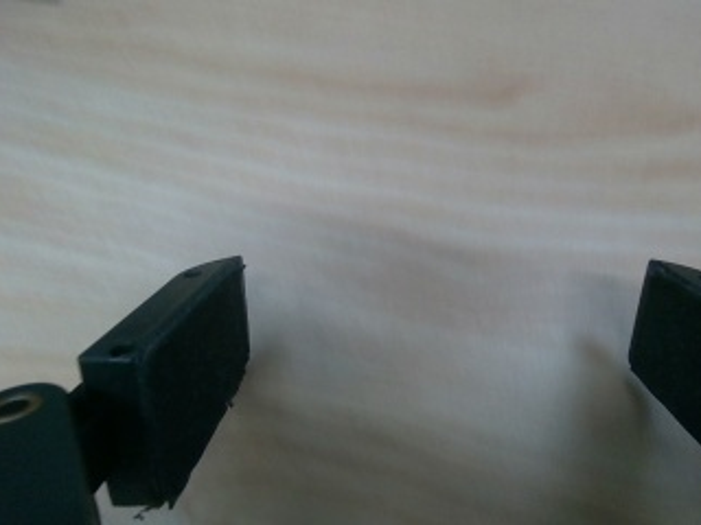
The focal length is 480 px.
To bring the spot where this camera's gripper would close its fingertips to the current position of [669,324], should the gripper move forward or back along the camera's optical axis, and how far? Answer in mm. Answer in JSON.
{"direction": "back", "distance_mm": 36}

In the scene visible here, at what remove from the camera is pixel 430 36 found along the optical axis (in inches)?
6.02

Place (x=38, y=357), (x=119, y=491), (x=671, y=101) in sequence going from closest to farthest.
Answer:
(x=119, y=491), (x=38, y=357), (x=671, y=101)

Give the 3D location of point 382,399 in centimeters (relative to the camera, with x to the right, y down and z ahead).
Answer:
(0.7, 2.9, 9.9)

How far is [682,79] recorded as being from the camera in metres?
0.138

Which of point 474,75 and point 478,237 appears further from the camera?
point 474,75

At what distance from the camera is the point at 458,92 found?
14.0 cm

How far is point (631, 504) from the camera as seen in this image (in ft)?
0.283

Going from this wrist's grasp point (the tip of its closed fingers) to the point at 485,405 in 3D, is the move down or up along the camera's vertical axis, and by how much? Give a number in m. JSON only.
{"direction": "down", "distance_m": 0.023}

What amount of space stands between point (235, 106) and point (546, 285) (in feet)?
0.329

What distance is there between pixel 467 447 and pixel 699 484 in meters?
0.046

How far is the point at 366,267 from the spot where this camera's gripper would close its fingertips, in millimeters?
16

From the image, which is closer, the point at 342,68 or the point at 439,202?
the point at 439,202

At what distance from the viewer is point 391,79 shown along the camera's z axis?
14.4cm

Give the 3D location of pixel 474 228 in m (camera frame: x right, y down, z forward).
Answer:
(0.031, -0.009, 0.118)

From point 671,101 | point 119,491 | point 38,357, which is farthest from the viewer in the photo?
point 671,101

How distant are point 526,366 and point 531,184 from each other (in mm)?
50

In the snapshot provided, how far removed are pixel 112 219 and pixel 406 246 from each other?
75 mm

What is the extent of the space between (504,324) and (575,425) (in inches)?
0.99

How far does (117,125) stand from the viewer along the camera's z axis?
14.1cm

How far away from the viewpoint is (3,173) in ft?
0.444

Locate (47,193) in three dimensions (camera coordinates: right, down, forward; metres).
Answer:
(-0.079, -0.018, 0.131)

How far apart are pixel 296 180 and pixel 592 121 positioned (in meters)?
0.086

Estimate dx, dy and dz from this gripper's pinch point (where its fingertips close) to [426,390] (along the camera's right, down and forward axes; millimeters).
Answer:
(-3, 21, -12)

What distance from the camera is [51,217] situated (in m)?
0.127

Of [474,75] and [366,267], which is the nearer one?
[366,267]

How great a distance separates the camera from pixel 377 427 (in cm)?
9.7
